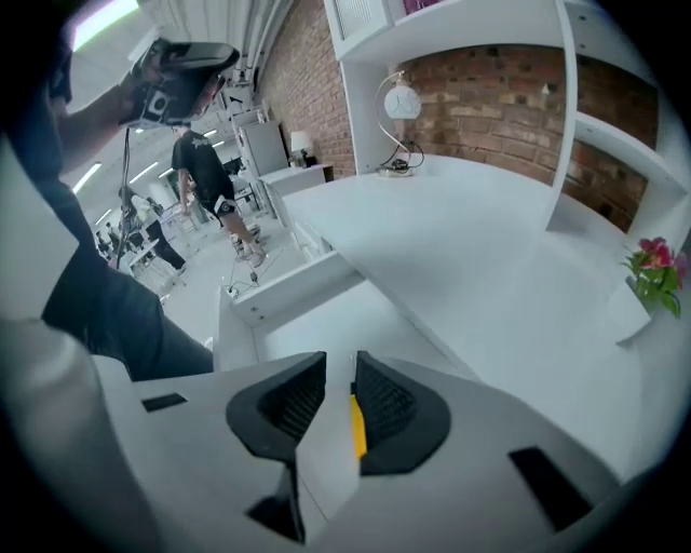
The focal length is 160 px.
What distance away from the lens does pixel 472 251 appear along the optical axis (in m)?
0.215

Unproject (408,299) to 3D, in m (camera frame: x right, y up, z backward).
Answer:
(0.067, -0.026, -0.172)

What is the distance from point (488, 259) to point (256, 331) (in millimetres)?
443

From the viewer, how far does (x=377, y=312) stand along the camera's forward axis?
310 millimetres

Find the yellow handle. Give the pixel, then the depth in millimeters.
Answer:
(356, 425), 183 millimeters

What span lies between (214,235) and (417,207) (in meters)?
3.474

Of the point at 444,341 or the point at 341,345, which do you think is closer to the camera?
the point at 444,341

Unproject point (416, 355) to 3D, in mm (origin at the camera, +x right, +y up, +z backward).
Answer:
(113, -130, -240)

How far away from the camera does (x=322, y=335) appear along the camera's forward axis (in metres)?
0.292

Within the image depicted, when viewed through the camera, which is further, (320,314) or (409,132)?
(409,132)

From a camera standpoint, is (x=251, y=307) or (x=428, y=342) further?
(x=251, y=307)

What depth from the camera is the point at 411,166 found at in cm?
57.6

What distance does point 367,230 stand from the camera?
294 millimetres

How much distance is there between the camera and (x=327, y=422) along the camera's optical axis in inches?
7.38

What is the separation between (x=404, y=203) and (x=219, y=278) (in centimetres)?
196.4

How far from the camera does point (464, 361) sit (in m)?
0.117

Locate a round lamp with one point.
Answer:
(402, 103)

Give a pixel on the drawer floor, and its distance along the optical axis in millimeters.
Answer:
(356, 319), 306 millimeters

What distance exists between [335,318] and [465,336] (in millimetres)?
230

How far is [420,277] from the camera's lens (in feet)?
0.637
